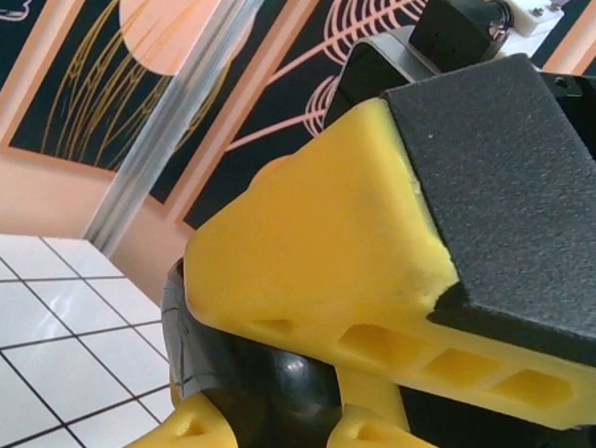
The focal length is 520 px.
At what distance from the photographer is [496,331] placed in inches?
2.49

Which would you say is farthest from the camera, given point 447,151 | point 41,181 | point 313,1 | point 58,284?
point 313,1

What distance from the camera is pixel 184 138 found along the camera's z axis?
0.816 metres

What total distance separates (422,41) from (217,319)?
4.46 inches

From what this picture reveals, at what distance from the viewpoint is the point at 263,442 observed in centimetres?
7.9

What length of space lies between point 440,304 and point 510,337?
0.010 metres

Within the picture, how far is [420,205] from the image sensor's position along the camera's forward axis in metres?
0.068

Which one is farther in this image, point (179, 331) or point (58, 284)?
point (58, 284)

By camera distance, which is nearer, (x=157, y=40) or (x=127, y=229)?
(x=157, y=40)

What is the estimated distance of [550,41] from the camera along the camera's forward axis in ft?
2.147

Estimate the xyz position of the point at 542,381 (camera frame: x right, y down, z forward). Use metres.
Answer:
(0.036, 0.023, 0.077)

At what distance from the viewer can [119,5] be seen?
0.629 m

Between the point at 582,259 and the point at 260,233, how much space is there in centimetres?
4.3

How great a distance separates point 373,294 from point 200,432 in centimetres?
3.5

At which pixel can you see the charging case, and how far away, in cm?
(271,390), 7.9 cm

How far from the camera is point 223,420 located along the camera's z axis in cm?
7.8

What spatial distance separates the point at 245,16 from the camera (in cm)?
78.4

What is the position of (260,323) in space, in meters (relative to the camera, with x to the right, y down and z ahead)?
(-0.005, 0.014, 0.075)
